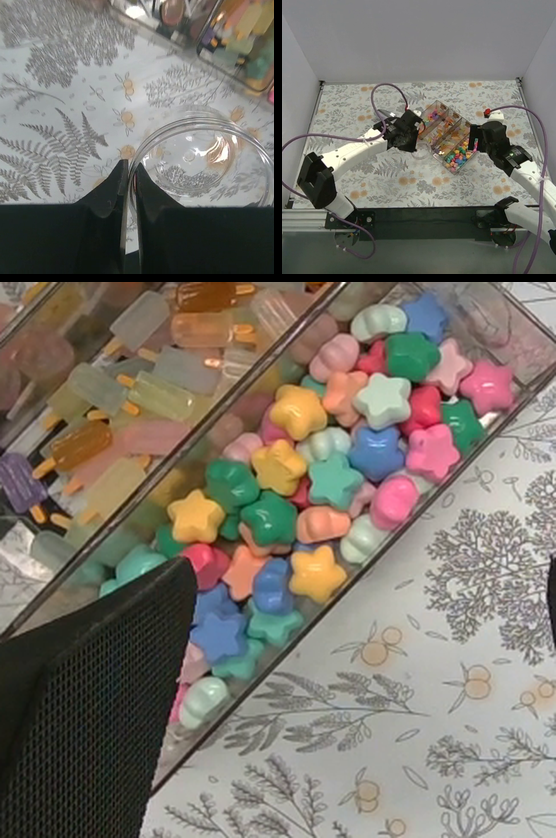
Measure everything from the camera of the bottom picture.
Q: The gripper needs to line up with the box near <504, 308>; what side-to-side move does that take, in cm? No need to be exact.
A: right by 5 cm
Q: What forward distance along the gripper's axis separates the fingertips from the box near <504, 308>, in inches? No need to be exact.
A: 5 in
